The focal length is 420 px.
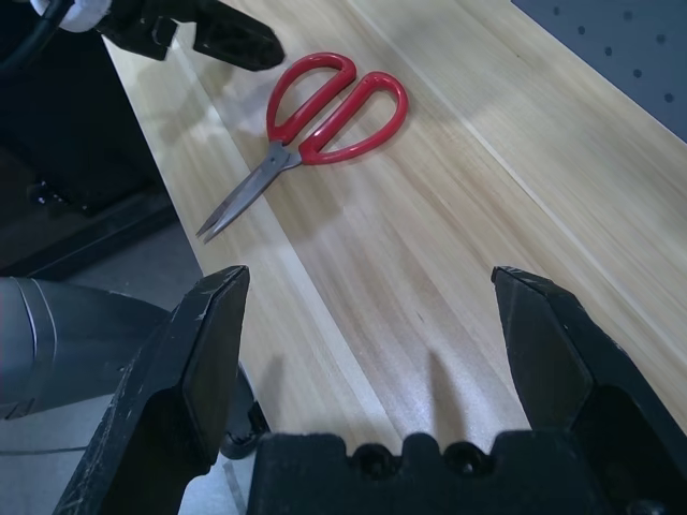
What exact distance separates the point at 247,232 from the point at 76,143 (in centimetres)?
77.2

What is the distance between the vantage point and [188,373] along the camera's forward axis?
81 millimetres

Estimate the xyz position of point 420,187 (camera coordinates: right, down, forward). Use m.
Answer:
(0.048, -0.041, 0.252)

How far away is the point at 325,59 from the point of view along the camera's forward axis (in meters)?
0.305

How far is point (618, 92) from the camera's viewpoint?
26.8 centimetres

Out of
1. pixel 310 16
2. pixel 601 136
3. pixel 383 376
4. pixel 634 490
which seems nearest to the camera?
pixel 634 490

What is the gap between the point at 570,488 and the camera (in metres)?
0.054

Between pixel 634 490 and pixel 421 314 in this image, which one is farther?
pixel 421 314

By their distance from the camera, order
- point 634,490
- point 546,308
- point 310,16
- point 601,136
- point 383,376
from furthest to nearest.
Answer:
point 310,16 > point 601,136 > point 383,376 > point 546,308 > point 634,490

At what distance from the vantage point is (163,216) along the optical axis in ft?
3.010

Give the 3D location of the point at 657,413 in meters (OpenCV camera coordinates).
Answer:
(0.053, 0.027, 0.070)

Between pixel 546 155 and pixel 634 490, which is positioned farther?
pixel 546 155

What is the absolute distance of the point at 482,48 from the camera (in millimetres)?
301

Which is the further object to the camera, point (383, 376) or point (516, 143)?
point (516, 143)

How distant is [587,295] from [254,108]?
0.776 feet

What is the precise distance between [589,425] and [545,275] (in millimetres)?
151

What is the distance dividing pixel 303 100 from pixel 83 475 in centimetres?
27.3

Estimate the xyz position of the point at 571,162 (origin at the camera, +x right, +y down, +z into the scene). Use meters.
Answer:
(0.138, -0.055, 0.249)

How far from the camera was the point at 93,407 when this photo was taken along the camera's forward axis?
873mm

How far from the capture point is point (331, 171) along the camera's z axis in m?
0.264

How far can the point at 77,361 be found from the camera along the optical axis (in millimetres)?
319

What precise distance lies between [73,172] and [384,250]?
881 millimetres
